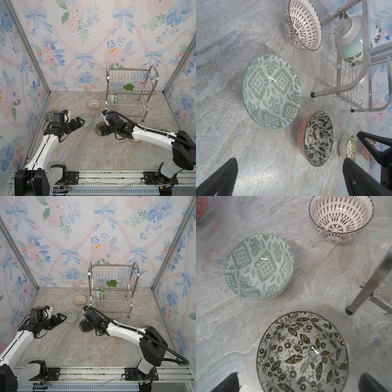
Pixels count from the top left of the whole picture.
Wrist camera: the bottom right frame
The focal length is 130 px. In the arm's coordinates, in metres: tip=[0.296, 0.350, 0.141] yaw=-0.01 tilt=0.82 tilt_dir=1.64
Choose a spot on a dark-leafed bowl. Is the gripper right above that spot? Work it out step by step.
Dark-leafed bowl: at (302, 351)
Going straight down, the gripper lands at: (303, 367)
Offset right in the image ≈ -0.002 m
Offset up in the image ≈ 0.023 m
Image right, in the arm's axes = (cos(yaw), sin(yaw)) = (cos(-0.01), sin(-0.01)) = (1.000, -0.010)
Image up, in the arm's axes = (-sin(yaw), cos(yaw)) = (0.010, 1.000)
Move = offset right · image right + offset up · image up = -0.002 · (1.000, -0.010) + 0.023 · (0.010, 1.000) = (-0.002, 0.023) m
Target = tip + move = (0.296, 0.350) + (-0.002, 0.023) = (0.294, 0.373) m
Length of the move = √((-0.002)² + 0.023²) = 0.023 m
Lined up (within 0.02 m)? 0.023 ≥ 0.02, so no
